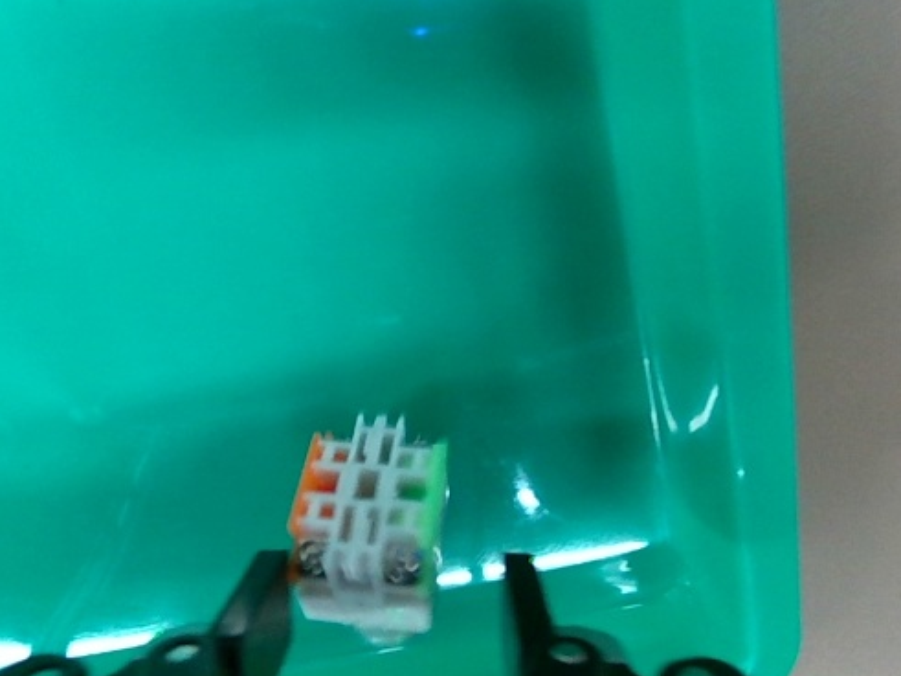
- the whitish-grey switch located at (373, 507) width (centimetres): 3.4
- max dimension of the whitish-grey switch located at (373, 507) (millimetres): 49
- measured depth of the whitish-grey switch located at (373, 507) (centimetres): 15.5
